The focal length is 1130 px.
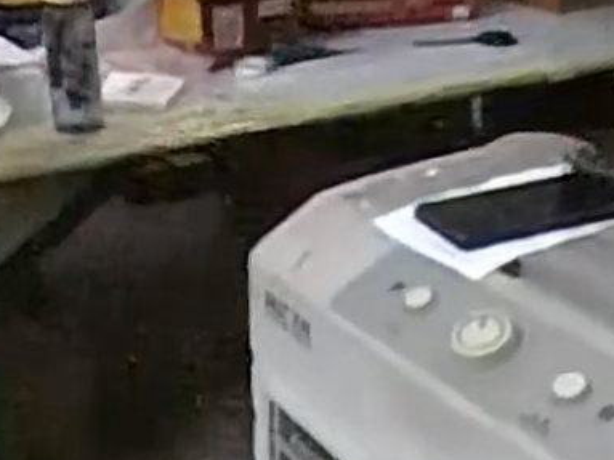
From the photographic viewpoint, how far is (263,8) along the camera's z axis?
178.2cm

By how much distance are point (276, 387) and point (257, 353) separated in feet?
0.116

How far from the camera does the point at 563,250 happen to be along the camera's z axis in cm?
81.7

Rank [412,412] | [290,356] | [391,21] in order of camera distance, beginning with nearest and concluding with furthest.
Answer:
[412,412] → [290,356] → [391,21]

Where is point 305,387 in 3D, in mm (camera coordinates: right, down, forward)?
(-2, 119, 848)

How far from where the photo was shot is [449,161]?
983mm

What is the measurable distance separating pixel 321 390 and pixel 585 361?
22.2cm

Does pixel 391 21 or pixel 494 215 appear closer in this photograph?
pixel 494 215

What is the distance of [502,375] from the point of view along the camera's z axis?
0.705m

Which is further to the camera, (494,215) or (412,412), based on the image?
(494,215)

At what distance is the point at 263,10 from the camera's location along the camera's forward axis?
179.4 centimetres

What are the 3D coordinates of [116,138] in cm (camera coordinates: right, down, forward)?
(-26.8, -12.7, 158.6)

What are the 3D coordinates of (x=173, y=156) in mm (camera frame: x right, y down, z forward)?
(-189, -103, 1603)

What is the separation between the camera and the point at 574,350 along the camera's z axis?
69.3 cm

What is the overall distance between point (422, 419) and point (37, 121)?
3.276ft

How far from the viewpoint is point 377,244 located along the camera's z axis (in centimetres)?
85.0

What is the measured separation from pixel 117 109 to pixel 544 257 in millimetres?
911

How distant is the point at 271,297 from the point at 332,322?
0.107 meters

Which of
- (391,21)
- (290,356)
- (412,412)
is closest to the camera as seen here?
(412,412)

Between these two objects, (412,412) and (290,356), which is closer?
(412,412)

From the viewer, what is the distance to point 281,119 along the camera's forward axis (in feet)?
5.033

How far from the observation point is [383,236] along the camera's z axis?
853 millimetres

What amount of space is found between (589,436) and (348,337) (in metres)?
0.196
